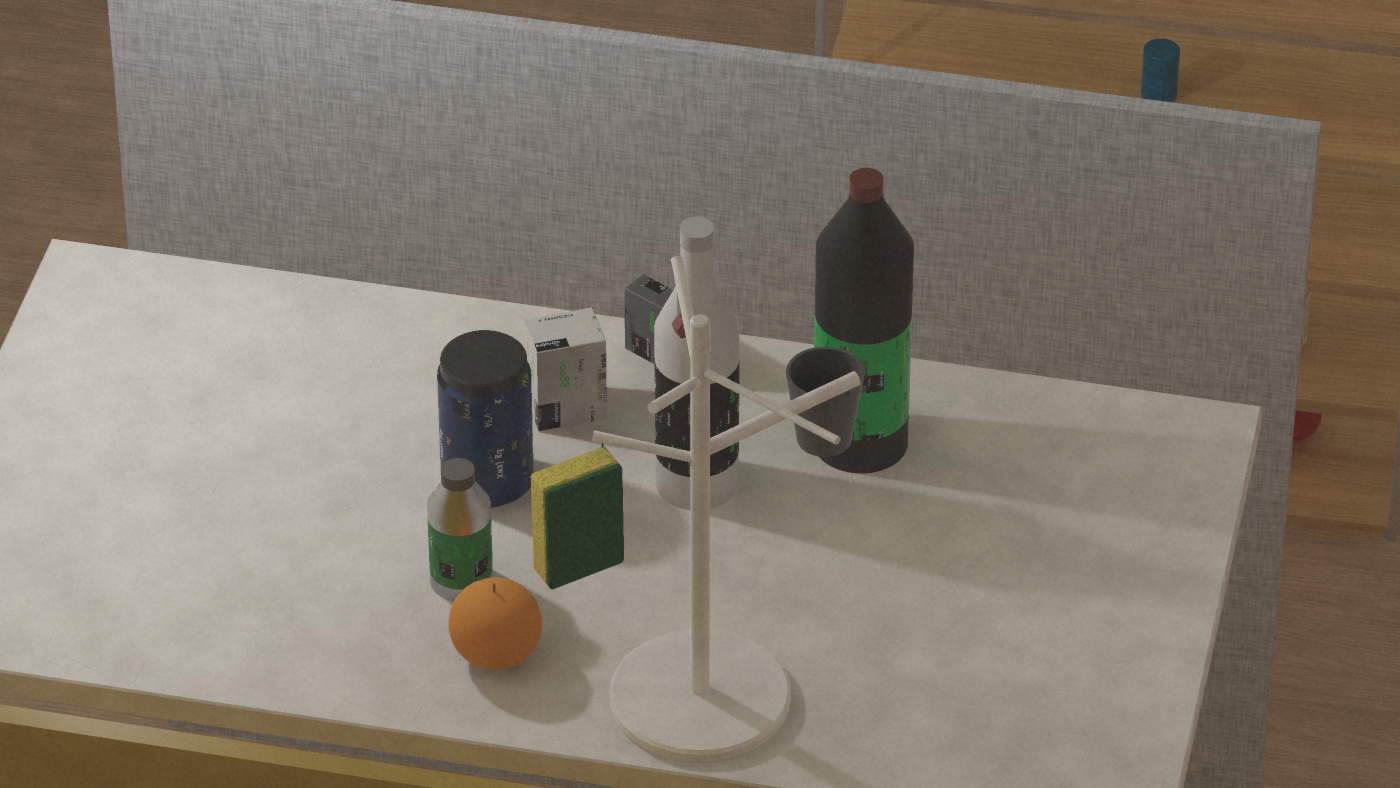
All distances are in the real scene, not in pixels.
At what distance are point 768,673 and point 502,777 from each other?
4.016 ft

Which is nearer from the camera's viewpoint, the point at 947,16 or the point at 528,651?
the point at 528,651

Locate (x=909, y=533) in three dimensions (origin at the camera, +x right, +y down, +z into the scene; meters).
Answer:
(0.189, 0.126, 5.292)

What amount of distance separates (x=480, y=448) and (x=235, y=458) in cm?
25.2

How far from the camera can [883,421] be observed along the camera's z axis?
17.448 feet

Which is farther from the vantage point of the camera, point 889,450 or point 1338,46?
point 1338,46

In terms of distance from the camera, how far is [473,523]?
5.17 meters

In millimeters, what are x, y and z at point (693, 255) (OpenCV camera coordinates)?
(-6, -122, 5150)

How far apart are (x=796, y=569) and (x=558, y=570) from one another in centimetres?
35.5

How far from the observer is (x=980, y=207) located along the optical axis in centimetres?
566.2

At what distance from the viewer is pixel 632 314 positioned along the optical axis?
5.45m

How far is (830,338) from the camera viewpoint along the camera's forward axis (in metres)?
5.26

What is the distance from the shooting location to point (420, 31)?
5.67 metres

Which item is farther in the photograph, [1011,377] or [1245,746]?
[1245,746]

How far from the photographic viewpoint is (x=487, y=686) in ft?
16.87

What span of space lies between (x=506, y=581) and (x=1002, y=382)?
1.889 feet

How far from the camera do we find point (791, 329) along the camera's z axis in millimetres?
5815

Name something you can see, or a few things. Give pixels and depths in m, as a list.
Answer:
- cup [829, 411]: 4.995 m
- jar [488, 411]: 5.235 m
